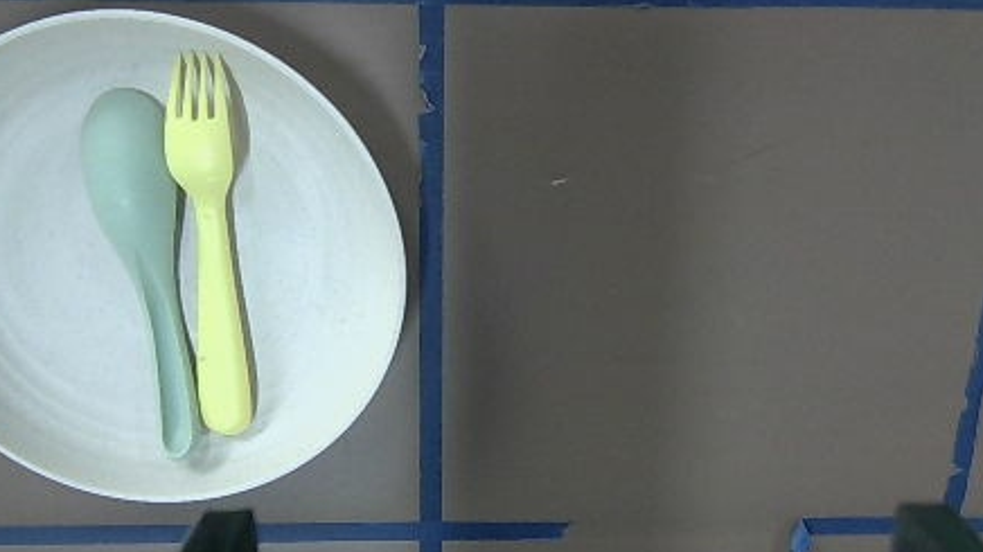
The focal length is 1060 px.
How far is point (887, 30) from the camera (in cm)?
40.7
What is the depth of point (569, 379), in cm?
45.4
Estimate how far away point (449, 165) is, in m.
0.421
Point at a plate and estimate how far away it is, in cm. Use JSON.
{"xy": [10, 296], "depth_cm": 42.7}
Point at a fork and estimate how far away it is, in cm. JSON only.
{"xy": [199, 149], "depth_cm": 39.6}
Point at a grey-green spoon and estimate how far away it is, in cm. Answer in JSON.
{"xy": [125, 167], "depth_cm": 40.2}
